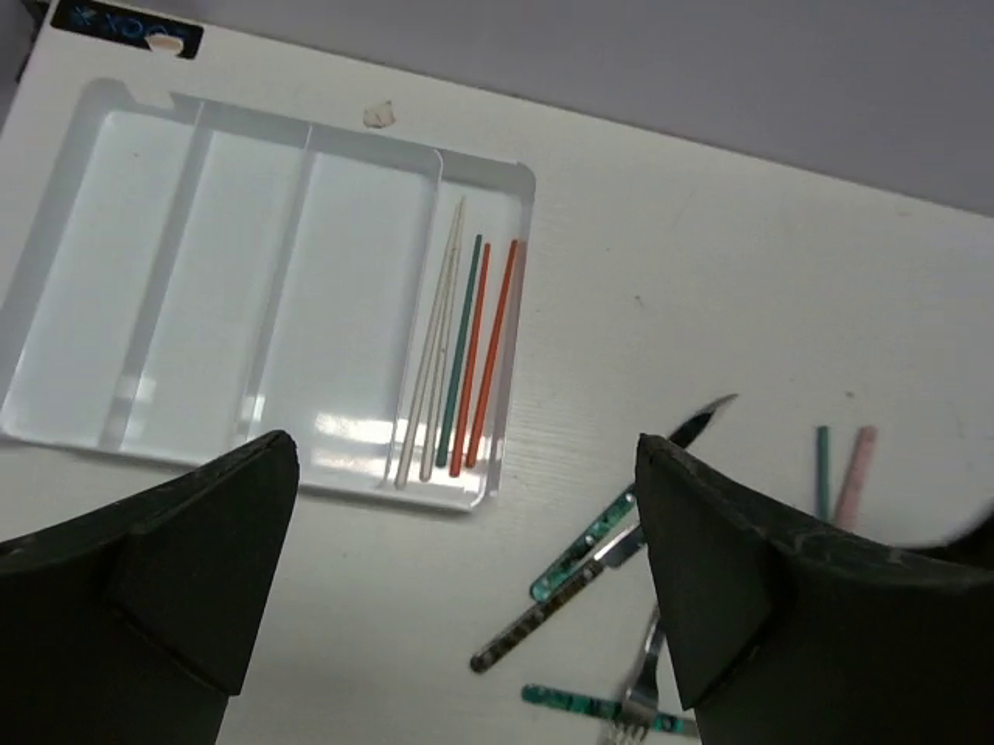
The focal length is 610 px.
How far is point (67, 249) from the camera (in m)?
0.432
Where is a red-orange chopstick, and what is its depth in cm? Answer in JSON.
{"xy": [508, 270], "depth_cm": 48.9}
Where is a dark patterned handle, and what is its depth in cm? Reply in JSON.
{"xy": [587, 573], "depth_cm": 44.1}
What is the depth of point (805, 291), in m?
0.543
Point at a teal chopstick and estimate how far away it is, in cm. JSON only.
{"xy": [471, 283], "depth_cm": 48.2}
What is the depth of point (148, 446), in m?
0.411
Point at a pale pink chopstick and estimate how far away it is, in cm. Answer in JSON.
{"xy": [847, 505], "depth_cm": 49.9}
